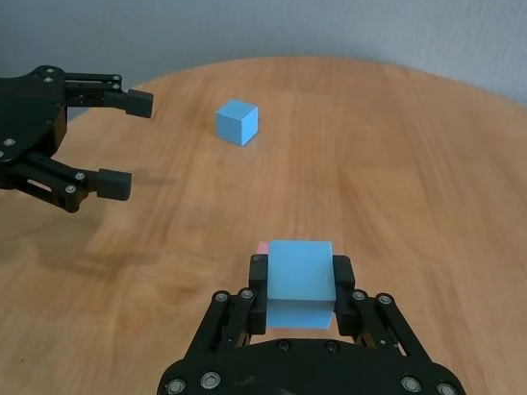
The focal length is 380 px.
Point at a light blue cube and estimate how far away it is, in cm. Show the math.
Pixel: (238, 116)
Endpoints: (237, 100), (237, 144)
Size in the image = 144 − 100 = 44 px
Physical size ≈ 4.5 cm
Distance = focal length × physical size / size in the image = 380 × 4.5 / 44 = 38.9 cm
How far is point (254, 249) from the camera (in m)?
0.278
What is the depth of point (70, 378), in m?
0.205
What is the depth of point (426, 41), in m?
0.504
